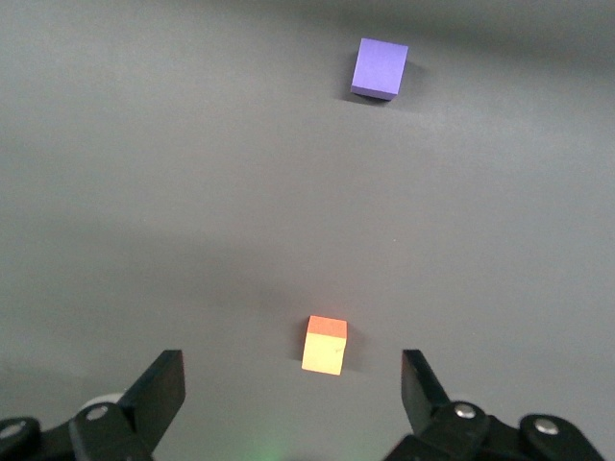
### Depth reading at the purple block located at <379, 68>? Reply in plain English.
Approximately 47.7 cm.

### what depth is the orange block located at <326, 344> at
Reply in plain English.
It's roughly 56.2 cm from the lens.

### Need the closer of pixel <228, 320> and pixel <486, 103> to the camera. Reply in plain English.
That's pixel <486, 103>.

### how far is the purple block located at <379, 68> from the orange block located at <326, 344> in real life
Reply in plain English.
My estimate is 39.5 cm.

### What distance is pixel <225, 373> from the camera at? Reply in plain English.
About 65.0 cm from the camera.

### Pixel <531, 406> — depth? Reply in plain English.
Roughly 61.4 cm.

